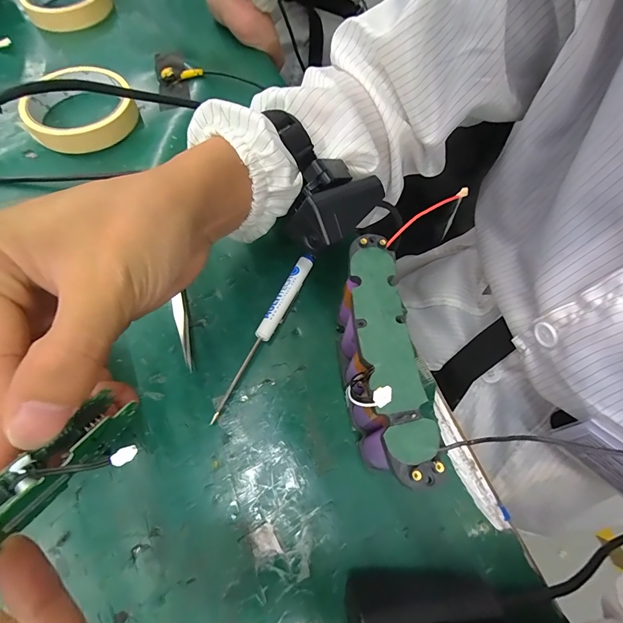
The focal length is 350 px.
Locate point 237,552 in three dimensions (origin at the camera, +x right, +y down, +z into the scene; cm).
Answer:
(-4.1, 13.2, 19.0)

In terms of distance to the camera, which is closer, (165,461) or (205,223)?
(205,223)

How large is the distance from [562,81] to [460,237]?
0.813 ft

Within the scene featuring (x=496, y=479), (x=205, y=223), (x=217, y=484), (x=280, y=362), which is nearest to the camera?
(x=205, y=223)

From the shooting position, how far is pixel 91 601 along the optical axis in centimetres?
17.8

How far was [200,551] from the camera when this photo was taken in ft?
0.622

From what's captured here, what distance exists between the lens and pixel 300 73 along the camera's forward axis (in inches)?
27.45

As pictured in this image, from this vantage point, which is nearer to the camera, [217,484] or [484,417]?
[217,484]

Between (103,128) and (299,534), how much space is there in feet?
1.107

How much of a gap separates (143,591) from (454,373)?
0.313m

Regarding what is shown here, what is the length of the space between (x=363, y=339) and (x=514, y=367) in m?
0.244

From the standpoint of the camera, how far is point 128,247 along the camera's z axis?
0.423 ft

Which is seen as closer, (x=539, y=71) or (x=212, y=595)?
(x=212, y=595)

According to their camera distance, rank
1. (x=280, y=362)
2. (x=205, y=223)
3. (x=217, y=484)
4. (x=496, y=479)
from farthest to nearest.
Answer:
1. (x=496, y=479)
2. (x=280, y=362)
3. (x=217, y=484)
4. (x=205, y=223)

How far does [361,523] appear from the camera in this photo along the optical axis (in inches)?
7.83

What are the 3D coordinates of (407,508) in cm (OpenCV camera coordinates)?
(5.6, 11.6, 20.4)

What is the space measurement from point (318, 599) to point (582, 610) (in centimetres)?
13.7

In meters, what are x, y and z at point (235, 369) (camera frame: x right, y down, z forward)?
(-0.051, 0.039, 0.233)

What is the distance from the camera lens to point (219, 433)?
0.215 metres

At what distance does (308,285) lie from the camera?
257 mm

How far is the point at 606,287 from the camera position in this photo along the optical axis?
0.695ft

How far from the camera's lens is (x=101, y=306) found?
116 mm

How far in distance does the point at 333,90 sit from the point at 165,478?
25.7 cm
